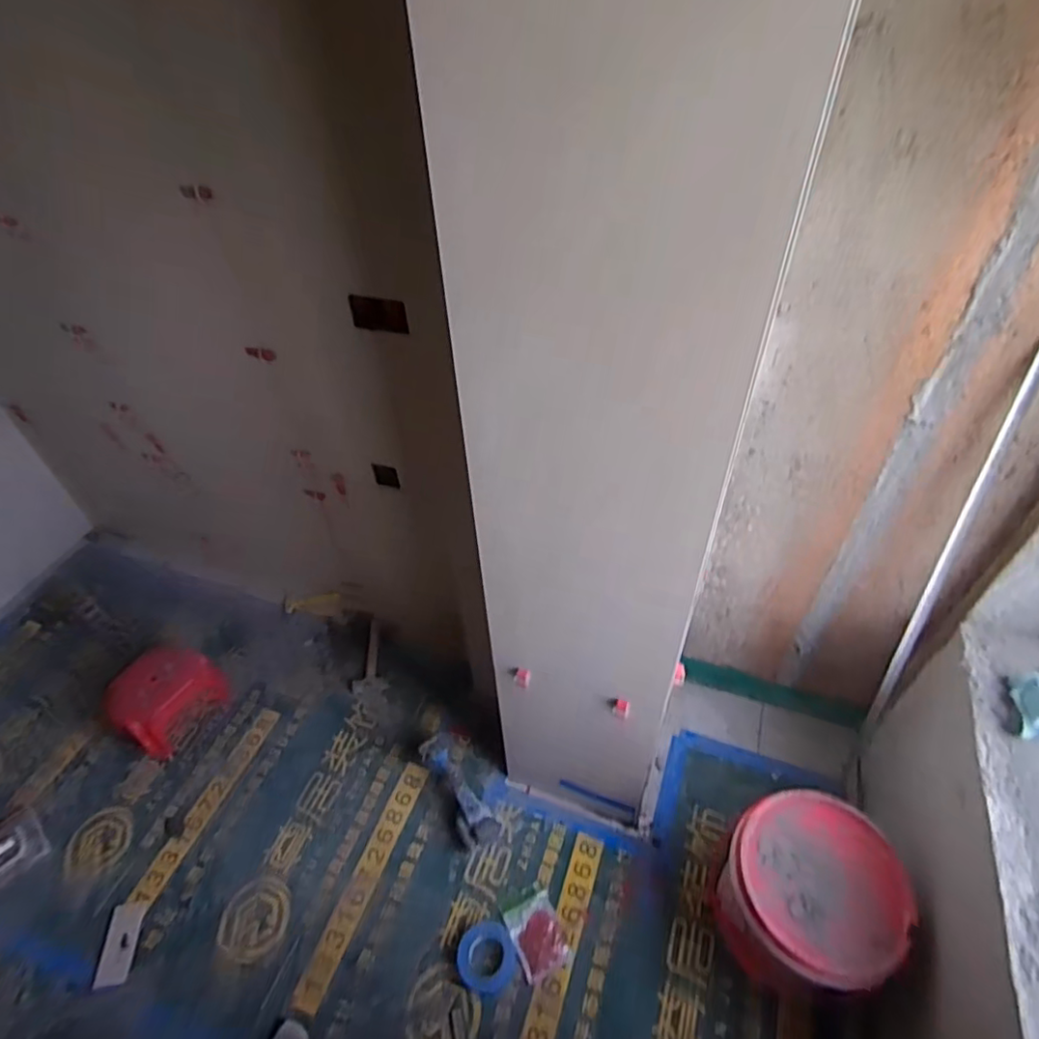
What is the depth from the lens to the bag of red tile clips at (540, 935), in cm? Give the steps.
Edge pixels: (522, 895), (553, 972)
Actual size parallel to the image plane ≈ 18.7 cm
Apparent size = √((553 − 522)² + (972 − 895)²) = 83 px
Focal length ≈ 600 px
Distance from the camera = focal length × actual size ÷ apparent size = 600 × 18.7 ÷ 83 = 135.2 cm
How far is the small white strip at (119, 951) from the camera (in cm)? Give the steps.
Edge pixels: (131, 902), (108, 987)
Actual size parallel to the image plane ≈ 19.3 cm
Apparent size = √((131 − 108)² + (987 − 902)²) = 88 px
Distance from the camera = focal length × actual size ÷ apparent size = 600 × 19.3 ÷ 88 = 131.6 cm
